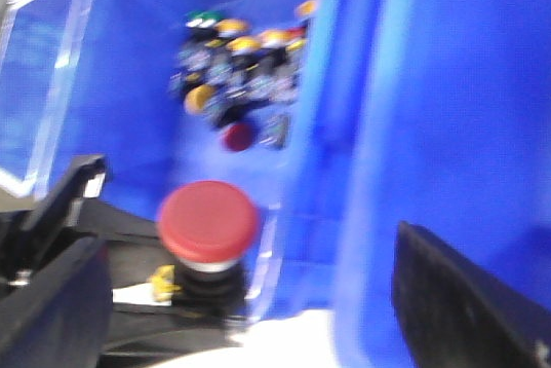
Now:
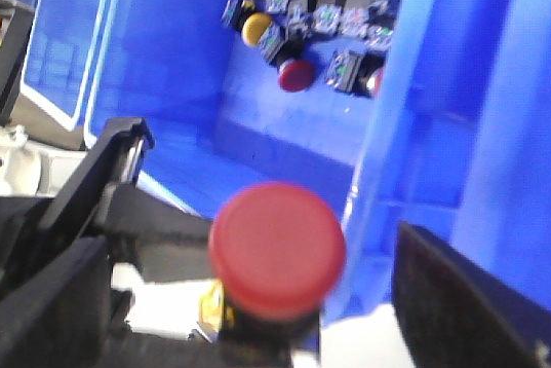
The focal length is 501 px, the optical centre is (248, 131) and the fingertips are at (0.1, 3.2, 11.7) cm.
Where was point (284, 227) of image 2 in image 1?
[212, 208]
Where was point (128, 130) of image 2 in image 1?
[92, 163]
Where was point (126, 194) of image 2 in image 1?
[92, 206]
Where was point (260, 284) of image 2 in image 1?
[193, 245]
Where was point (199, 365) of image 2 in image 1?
[154, 326]
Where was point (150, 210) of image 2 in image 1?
[111, 217]
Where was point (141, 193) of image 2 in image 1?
[103, 205]
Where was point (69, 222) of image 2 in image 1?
[43, 229]
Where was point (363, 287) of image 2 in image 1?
[288, 290]
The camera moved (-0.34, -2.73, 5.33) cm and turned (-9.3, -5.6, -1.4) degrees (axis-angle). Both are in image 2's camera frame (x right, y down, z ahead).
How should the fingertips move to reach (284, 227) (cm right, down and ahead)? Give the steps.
Match in image 1: (212, 208)
Lens distortion: small
With the camera's turn undone = (212, 208) rotated by (9.3, 5.6, 1.4) degrees = (260, 126)
Parallax in y = 126 − 227 = -101 px
Pixels from centre = 126 − 131 = -5 px
Depth = (focal length × move down − pixels from centre × move ahead) ÷ parallax = (501 × (-2.73) − (-5) × 5.33) ÷ (-101) = (-1367.73 − (-26.65)) ÷ (-101) = -1341.08 ÷ (-101) = 13.3 cm
Right of the camera = (x − centre x) × depth ÷ focal length = (284 − 248) × 13.3 ÷ 501 = 1.0 cm
Down from the camera = (y − centre y) × depth ÷ focal length = (227 − 131) × 13.3 ÷ 501 = 2.5 cm
Offset = (right, down, depth) − fingertips = (1.0, 2.5, 13.3) − (0.1, 3.2, 11.7) = (0.9, -0.7, 1.6) cm
Is that point where the fingertips would close? no
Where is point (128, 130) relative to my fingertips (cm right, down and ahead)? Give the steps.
Match in image 1: (92, 163)
Lens distortion: small
With the camera's turn undone = (92, 163) rotated by (9.3, 5.6, 1.4) degrees = (144, 78)
Parallax in y = 78 − 130 = -52 px
Pixels from centre = 78 − 131 = -53 px
Depth = (focal length × move down − pixels from centre × move ahead) ÷ parallax = (501 × (-2.73) − (-53) × 5.33) ÷ (-52) = (-1367.73 − (-282.49)) ÷ (-52) = -1085.24 ÷ (-52) = 20.9 cm
Right of the camera = (x − centre x) × depth ÷ focal length = (128 − 248) × 20.9 ÷ 501 = -5.0 cm
Down from the camera = (y − centre y) × depth ÷ focal length = (130 − 131) × 20.9 ÷ 501 = 0.0 cm
Offset = (right, down, depth) − fingertips = (-5.0, 0.0, 20.9) − (0.1, 3.2, 11.7) = (-5.1, -3.2, 9.2) cm
Is that point where the fingertips would close? no
